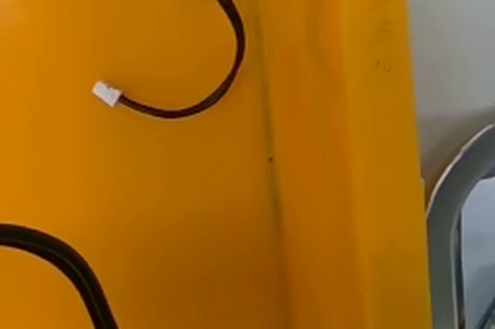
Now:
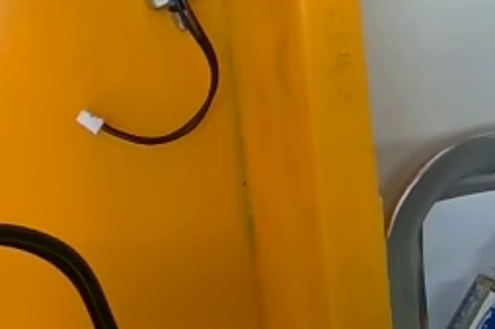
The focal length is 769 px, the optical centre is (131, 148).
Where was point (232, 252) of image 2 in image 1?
[257, 232]
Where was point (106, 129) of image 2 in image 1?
[123, 101]
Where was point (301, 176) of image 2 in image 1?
[334, 154]
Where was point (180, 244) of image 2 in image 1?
[201, 223]
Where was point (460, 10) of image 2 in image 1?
out of view
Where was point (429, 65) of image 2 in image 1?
[473, 33]
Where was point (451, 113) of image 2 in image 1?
out of view
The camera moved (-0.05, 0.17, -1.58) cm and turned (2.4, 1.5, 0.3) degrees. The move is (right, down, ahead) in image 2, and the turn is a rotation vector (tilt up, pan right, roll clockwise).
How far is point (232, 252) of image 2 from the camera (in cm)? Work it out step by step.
Match in image 1: (257, 232)
Lens distortion: small
Without the rotation = (257, 232) rotated by (-2.4, -1.5, -0.3) degrees = (238, 264)
Parallax in y = 264 - 252 = 12 px
Pixels from centre = 264 - 148 = 116 px
Depth = (focal length * move down - pixels from centre * move ahead) / parallax = (769 * 0.17 - 116 * (-1.58)) / 12 = (130.73 - (-183.28)) / 12 = 314.01 / 12 = 26.2 cm
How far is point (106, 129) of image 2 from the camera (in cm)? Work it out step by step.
Match in image 1: (123, 101)
Lens distortion: small
Without the rotation = (123, 101) rotated by (-2.4, -1.5, -0.3) degrees = (103, 133)
Parallax in y = 133 - 129 = 4 px, too small to triangulate
Depth ~ 24.8 cm
